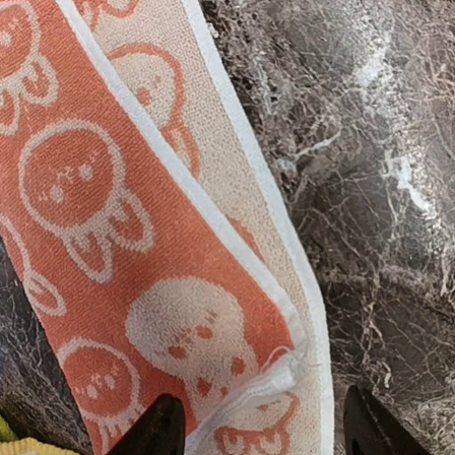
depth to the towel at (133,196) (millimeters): 127
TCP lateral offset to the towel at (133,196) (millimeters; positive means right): -50
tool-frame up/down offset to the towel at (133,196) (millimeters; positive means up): 45
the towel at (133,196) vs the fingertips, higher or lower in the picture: higher
